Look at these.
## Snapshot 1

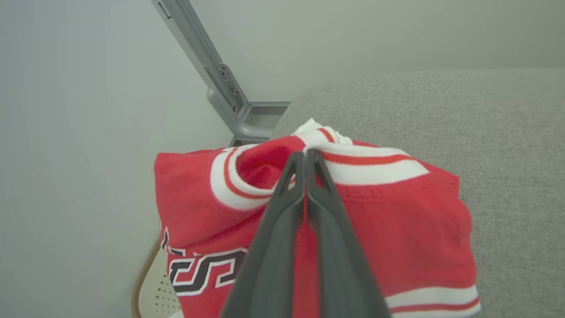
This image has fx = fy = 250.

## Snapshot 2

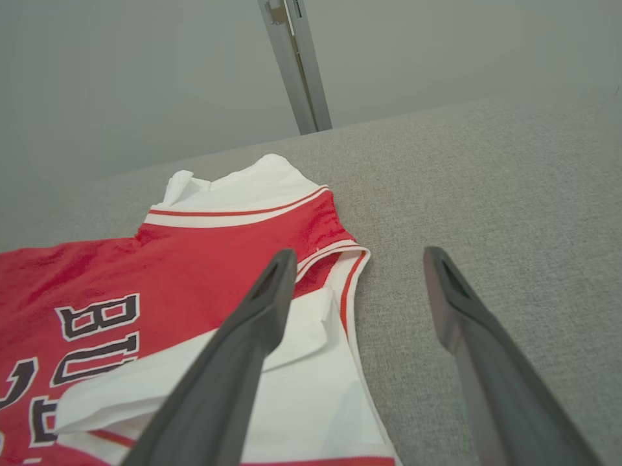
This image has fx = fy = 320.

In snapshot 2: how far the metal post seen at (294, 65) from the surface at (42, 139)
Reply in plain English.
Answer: It's about 60.0 cm.
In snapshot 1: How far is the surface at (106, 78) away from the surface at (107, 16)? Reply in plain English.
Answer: Somewhere around 10.1 cm.
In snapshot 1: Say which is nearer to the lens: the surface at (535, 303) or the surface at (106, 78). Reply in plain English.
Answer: The nearer one is the surface at (535, 303).
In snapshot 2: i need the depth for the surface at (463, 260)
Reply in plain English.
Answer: Estimated at 18.7 cm.
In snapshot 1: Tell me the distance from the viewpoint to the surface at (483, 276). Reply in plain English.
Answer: About 15.2 cm.
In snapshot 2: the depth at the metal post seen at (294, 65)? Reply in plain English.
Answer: 63.7 cm from the camera.
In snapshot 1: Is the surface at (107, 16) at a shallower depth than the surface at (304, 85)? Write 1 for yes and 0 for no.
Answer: 1
